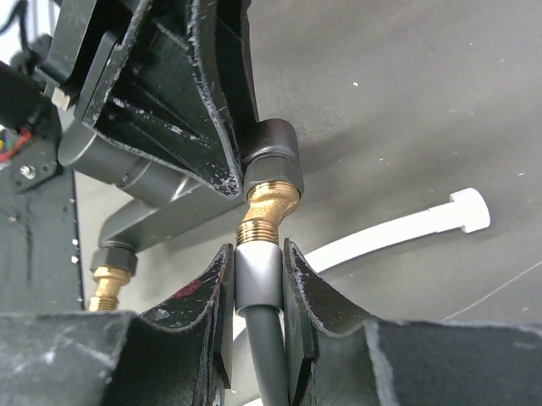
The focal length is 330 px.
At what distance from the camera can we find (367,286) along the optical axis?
0.212m

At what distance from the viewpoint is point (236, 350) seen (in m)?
0.234

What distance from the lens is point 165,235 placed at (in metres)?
0.234

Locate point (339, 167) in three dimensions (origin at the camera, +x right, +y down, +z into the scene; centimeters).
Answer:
(4.9, -2.7, 23.7)

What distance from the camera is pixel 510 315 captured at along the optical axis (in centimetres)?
18.2

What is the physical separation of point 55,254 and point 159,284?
0.131 m

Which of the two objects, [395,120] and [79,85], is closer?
[79,85]

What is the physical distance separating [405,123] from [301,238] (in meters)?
0.107

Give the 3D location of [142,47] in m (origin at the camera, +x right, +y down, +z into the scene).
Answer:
(-0.050, -0.061, 0.127)

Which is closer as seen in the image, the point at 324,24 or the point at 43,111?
the point at 324,24

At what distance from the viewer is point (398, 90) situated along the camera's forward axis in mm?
234

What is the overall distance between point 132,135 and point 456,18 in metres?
0.231

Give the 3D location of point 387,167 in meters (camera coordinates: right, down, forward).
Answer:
(0.079, -0.026, 0.225)

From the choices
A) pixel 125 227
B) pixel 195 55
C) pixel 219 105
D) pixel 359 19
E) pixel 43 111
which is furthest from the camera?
pixel 43 111

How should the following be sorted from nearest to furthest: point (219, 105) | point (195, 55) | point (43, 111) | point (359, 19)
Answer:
point (195, 55)
point (219, 105)
point (359, 19)
point (43, 111)

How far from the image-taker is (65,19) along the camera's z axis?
0.118 meters

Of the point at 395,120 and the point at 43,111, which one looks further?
the point at 43,111

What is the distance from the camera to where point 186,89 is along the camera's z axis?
14.1 cm

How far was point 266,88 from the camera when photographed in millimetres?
276

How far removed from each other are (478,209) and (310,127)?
127 millimetres

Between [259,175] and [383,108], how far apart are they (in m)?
0.127

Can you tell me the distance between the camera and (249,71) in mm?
177

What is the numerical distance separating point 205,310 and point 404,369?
2.26 inches
